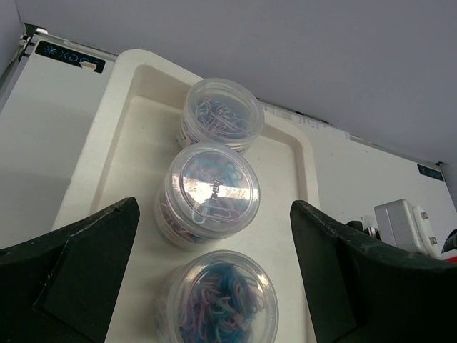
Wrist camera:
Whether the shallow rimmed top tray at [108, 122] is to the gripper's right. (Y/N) N
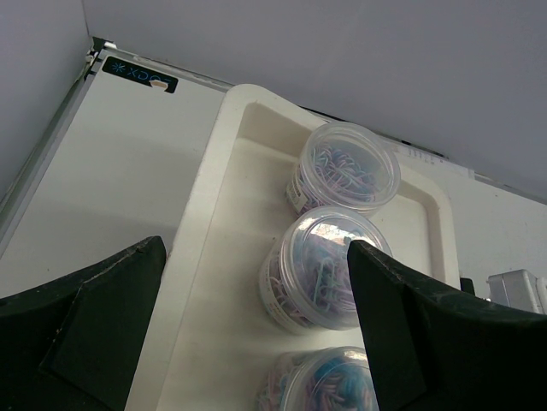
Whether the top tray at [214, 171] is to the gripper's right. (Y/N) N
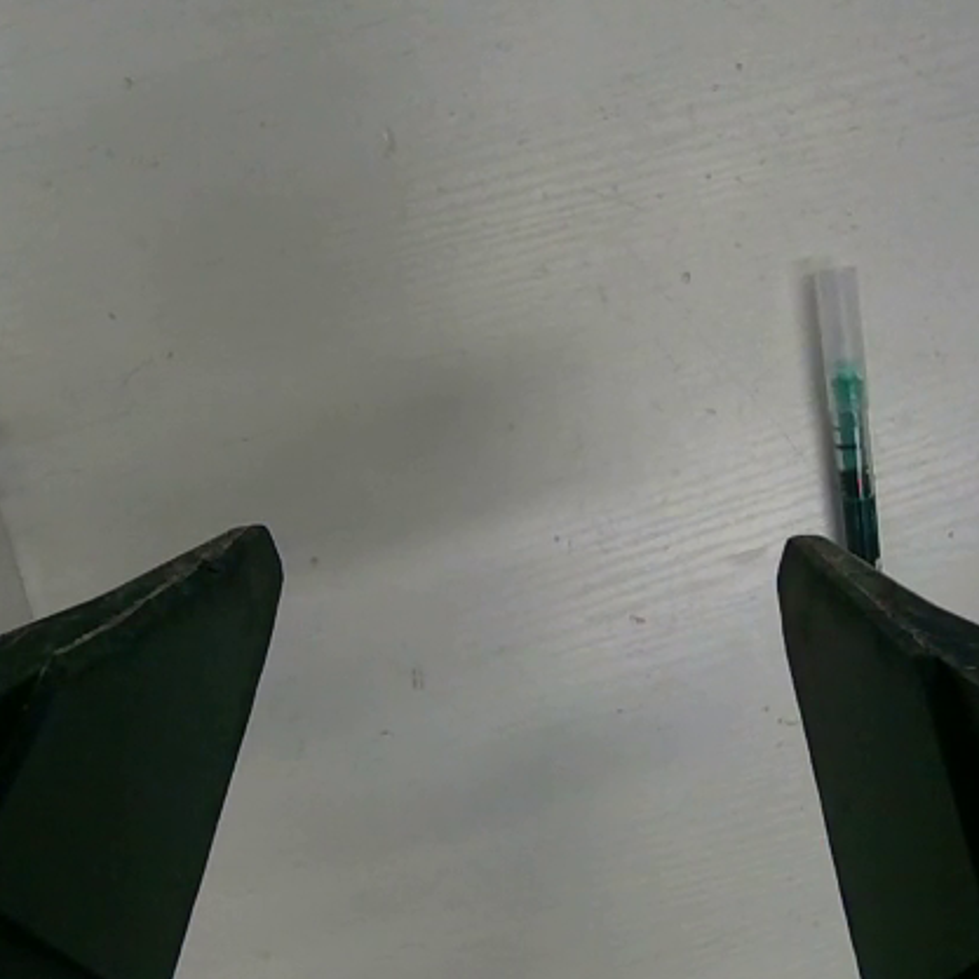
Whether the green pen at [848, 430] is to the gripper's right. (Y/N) Y
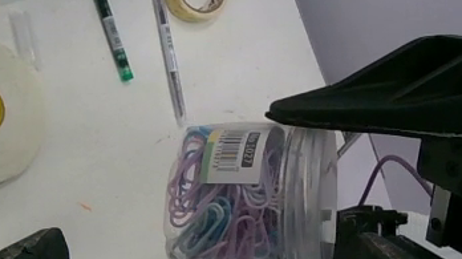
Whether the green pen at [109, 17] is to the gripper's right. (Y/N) N
